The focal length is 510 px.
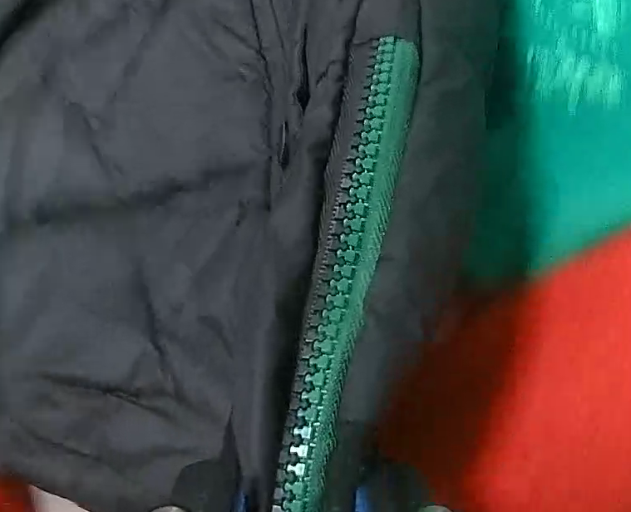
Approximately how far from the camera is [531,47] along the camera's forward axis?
15.0 centimetres

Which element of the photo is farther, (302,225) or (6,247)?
(6,247)

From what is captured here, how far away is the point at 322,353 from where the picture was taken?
8.8cm

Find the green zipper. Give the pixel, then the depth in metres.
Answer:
(347, 249), 0.093 metres

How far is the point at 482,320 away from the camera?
0.133 meters

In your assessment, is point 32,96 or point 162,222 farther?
point 32,96

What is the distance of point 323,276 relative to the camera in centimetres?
9.2

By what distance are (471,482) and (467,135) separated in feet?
0.277

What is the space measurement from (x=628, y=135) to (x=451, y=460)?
0.343 feet

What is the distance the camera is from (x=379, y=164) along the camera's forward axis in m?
0.098

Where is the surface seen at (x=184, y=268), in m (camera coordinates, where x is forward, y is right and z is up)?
(0.177, -0.046, -0.004)

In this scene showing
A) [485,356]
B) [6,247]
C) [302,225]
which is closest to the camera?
[302,225]

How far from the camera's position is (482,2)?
0.406ft

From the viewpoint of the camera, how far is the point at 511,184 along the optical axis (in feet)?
0.466

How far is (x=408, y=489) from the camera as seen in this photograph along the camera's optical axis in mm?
80

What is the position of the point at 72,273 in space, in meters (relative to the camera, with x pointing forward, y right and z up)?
(0.195, -0.100, -0.006)

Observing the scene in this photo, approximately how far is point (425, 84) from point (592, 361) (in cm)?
7.8

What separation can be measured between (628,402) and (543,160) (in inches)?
2.84
